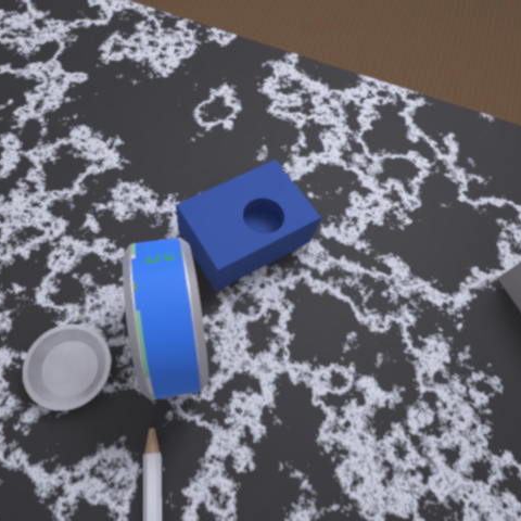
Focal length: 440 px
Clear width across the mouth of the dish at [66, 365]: 4.6 cm
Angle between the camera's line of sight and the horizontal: 63°
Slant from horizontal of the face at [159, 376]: 59°
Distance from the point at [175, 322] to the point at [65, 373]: 10.6 cm
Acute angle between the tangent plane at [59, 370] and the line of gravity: 90°
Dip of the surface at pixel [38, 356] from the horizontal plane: 46°
